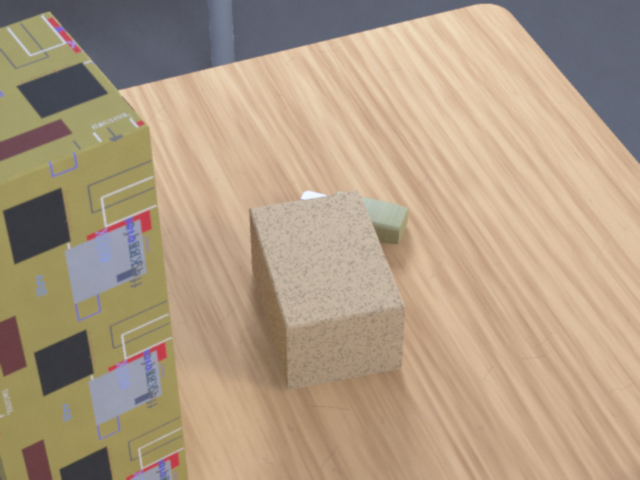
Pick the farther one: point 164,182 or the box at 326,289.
Looks like point 164,182.
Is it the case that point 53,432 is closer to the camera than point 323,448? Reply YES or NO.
YES
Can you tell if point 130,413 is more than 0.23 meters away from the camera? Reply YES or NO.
YES
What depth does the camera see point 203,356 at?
The camera is 0.613 meters from point 203,356.
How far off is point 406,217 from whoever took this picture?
Close to 0.666 meters.
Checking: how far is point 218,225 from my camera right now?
0.672 meters.
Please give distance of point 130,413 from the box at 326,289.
Roughly 0.116 meters.
